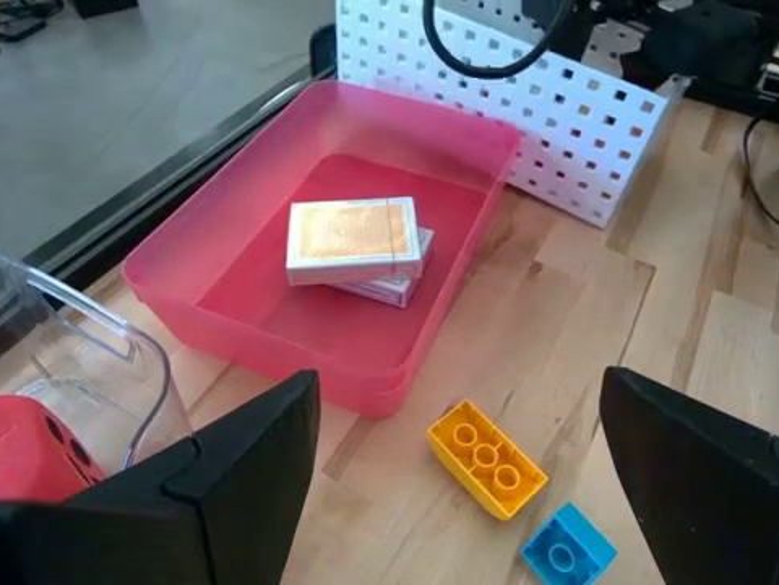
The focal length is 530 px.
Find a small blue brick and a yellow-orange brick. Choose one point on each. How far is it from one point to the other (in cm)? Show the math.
Small blue brick: pixel (570, 545), depth ≈ 25.4 cm
Yellow-orange brick: pixel (489, 460), depth ≈ 29.5 cm
Offset in the image plane ≈ 4.4 cm
Depth offset = 29.5 − 25.4 = 4.1 cm
Total distance = √(offset in the image plane² + depth offset²) = √(4.4² + 4.1²) = 6.0 cm
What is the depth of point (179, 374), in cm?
34.1
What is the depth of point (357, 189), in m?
0.464
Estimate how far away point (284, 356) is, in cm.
29.6
